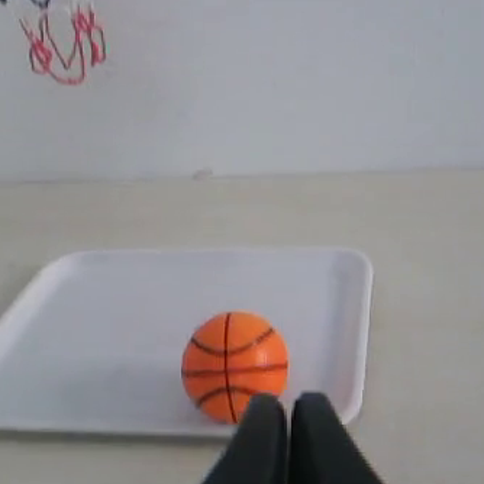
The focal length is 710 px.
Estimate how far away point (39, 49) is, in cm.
67.3
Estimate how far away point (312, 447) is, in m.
0.096
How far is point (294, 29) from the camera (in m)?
0.629
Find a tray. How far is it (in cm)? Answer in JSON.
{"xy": [81, 357], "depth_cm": 48.0}
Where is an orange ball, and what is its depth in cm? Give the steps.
Location: (235, 358)
Opposite edges: (188, 394), (279, 334)
Apparent size = √((279 − 188)² + (394 − 334)²) = 109 px
Physical size ≈ 6.0 cm
Depth = focal length × physical size / apparent size = 710 × 6.0 / 109 = 39.1 cm
